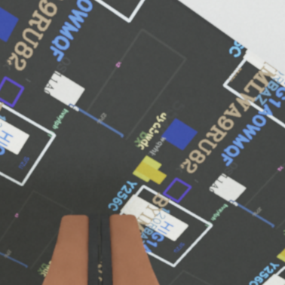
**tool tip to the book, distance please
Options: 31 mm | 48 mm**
31 mm

